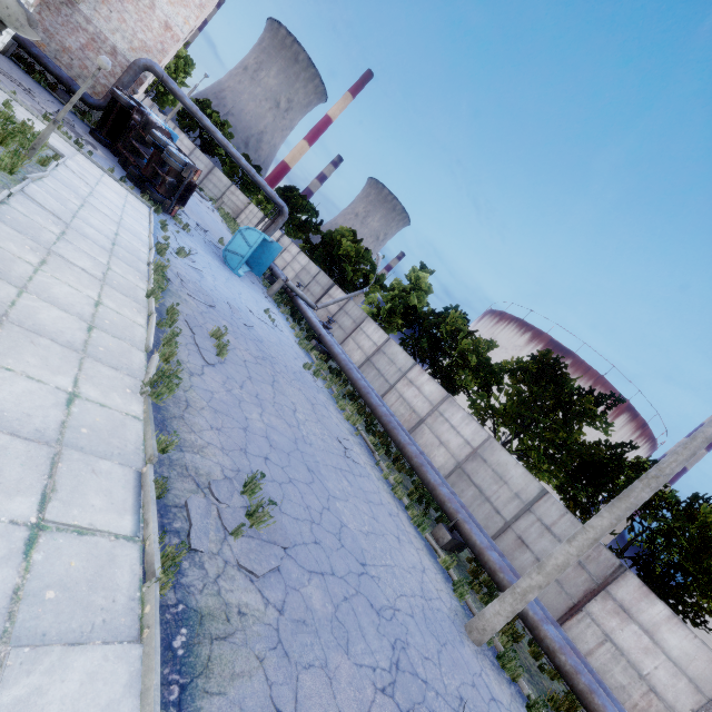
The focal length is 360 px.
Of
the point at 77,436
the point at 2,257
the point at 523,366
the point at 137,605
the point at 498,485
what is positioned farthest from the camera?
the point at 523,366

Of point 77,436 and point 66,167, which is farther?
point 66,167

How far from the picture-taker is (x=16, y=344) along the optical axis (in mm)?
4625

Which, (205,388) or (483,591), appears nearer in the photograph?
(205,388)

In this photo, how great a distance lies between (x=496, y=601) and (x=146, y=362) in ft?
30.1

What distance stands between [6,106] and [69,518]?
14350mm

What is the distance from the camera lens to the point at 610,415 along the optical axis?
76.3 meters

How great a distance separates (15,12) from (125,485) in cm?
425

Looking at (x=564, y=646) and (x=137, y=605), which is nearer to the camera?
(x=137, y=605)

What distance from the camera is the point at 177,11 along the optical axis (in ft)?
70.3

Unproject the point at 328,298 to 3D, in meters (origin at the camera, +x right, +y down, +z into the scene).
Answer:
(-2.11, -4.43, 27.53)

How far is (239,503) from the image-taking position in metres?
5.60

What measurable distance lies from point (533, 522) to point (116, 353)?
1370 centimetres

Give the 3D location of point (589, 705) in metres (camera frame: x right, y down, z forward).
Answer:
(5.19, 7.79, 7.92)

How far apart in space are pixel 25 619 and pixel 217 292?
1290 cm

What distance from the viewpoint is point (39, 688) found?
8.13 feet

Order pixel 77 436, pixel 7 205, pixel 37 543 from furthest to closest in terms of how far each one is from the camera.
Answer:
pixel 7 205 > pixel 77 436 > pixel 37 543

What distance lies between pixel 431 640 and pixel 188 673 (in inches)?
208

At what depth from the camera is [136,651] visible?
3.04 meters

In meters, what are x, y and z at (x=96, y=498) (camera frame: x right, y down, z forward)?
(-2.79, 1.54, 3.82)

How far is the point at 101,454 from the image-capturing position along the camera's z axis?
435cm

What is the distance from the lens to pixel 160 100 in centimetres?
4384

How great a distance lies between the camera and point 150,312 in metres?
8.16
